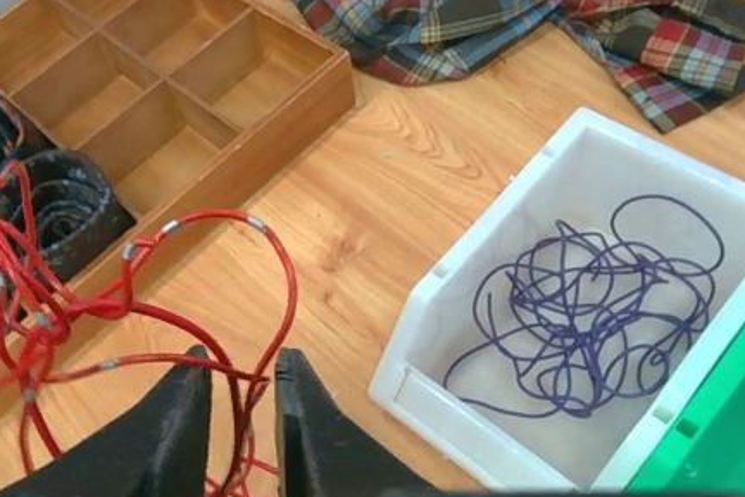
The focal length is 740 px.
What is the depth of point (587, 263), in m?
0.411
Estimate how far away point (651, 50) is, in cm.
47.3
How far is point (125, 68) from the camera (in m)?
0.551
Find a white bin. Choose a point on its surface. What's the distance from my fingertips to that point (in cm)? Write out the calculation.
Where the fingertips would meet: pixel (246, 367), depth: about 14.9 cm
White bin: pixel (601, 163), depth: about 38.5 cm
Ahead = object depth - fingertip depth = 38.5 - 14.9 = 23.6 cm
Right of the fingertips: about 17.5 cm
Down from the fingertips: about -7.5 cm
Total distance = sqrt(ahead^2 + right^2 + down^2) = sqrt(23.6^2 + 17.5^2 + (-7.5)^2) = 30.3 cm
